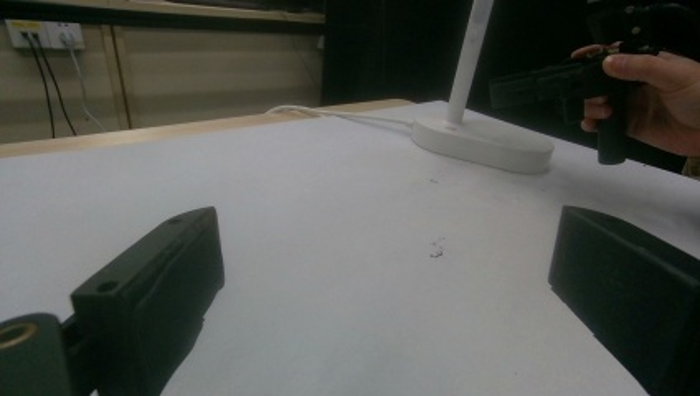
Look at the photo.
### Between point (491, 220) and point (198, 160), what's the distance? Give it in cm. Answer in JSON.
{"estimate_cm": 28.8}

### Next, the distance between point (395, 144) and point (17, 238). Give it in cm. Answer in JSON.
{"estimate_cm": 37.5}

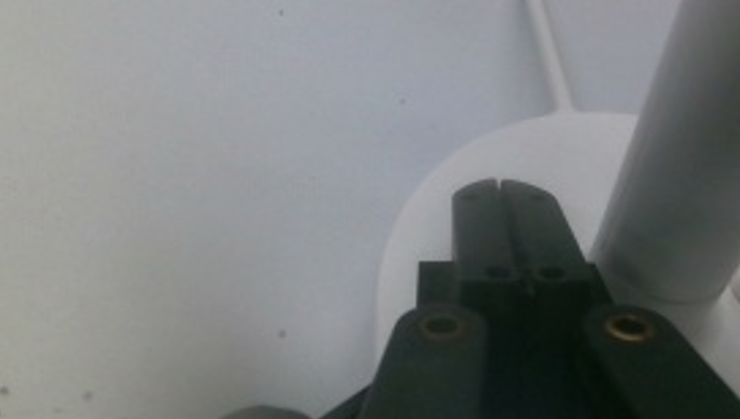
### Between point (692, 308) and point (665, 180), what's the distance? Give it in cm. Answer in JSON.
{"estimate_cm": 2.9}

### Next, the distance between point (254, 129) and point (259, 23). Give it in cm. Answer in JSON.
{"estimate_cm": 5.5}

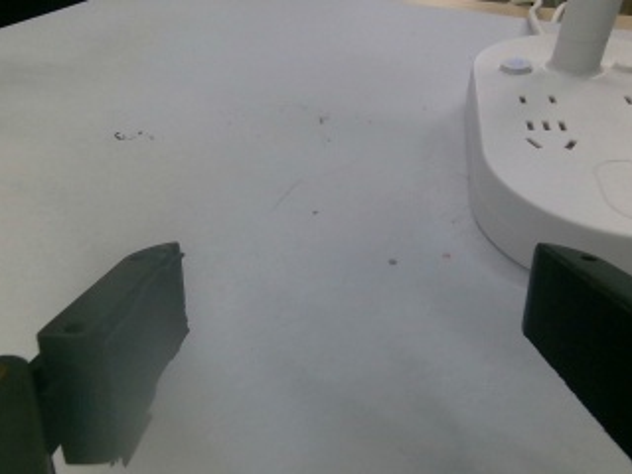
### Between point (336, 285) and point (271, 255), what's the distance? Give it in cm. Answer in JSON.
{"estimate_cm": 3.3}

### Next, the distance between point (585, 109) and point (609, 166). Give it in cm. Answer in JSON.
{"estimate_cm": 4.4}

